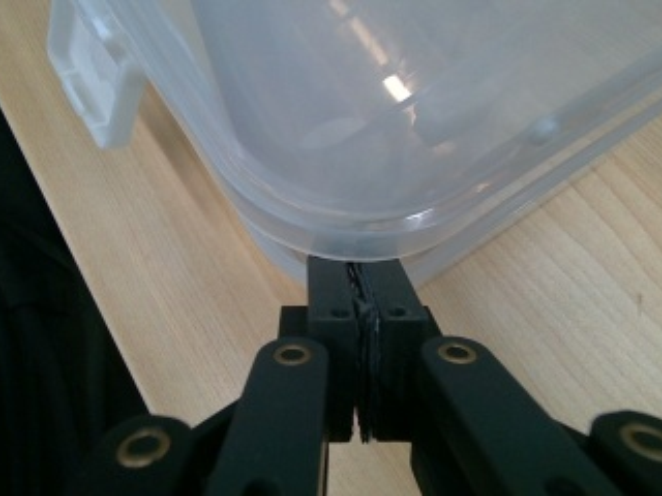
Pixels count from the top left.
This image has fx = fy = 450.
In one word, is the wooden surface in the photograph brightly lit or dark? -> Bright
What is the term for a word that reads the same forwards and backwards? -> A word that reads the same in both directions is called a palindrome.
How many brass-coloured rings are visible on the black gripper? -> Four brass-coloured rings
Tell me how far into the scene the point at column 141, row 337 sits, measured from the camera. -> 0.223 metres.
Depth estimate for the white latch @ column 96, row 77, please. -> 0.190 metres.
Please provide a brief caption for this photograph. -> Black gripper beside a clear plastic container
